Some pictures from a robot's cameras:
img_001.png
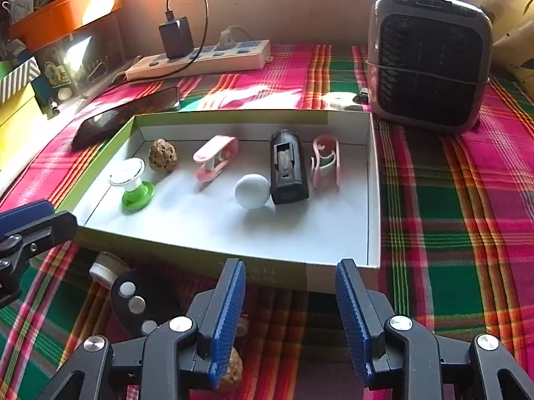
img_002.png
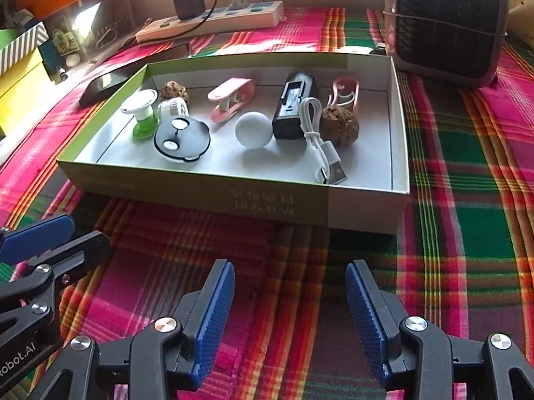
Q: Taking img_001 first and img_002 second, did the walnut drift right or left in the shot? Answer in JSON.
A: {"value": "right"}
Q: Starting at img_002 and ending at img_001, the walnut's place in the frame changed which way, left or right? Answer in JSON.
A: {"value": "left"}
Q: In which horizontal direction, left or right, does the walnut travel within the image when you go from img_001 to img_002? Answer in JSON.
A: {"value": "right"}
